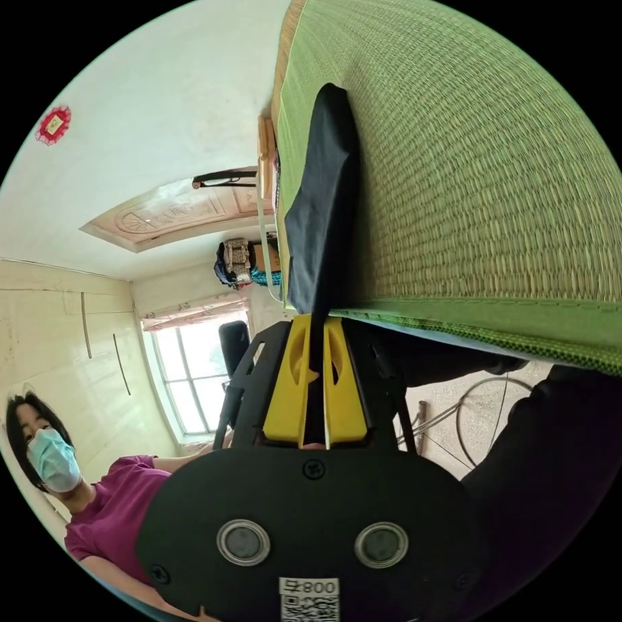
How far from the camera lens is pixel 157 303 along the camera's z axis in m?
4.298

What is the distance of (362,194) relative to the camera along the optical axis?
27.6cm

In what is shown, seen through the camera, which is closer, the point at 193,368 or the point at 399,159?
the point at 399,159

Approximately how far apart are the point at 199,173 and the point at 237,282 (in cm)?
249.7

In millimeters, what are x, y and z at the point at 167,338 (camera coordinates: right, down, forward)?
(-4198, 725, 4648)

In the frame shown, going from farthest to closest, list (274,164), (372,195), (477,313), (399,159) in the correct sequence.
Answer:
(274,164) → (372,195) → (399,159) → (477,313)

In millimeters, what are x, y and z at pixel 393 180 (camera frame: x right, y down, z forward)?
(102, -165, 197)

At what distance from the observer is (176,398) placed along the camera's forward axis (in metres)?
4.821

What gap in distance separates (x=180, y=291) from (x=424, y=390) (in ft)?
18.022

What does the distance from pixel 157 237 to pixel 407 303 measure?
4258mm

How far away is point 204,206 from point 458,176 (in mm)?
3243

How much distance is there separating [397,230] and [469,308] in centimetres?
12.9

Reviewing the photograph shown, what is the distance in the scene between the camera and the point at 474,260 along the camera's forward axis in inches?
4.65

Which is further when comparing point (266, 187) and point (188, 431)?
point (188, 431)

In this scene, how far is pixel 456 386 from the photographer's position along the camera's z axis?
102.1 centimetres

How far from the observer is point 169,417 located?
178.02 inches

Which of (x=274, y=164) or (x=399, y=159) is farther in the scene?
(x=274, y=164)

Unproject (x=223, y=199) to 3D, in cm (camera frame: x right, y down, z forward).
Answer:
(-128.1, -165.0, 240.4)

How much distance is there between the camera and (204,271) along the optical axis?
4481mm

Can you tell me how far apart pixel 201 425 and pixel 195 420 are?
0.289m

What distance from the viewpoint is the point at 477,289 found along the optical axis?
0.388 feet

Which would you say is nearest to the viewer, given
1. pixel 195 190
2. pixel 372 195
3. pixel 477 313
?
pixel 477 313

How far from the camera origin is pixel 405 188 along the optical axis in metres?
0.183
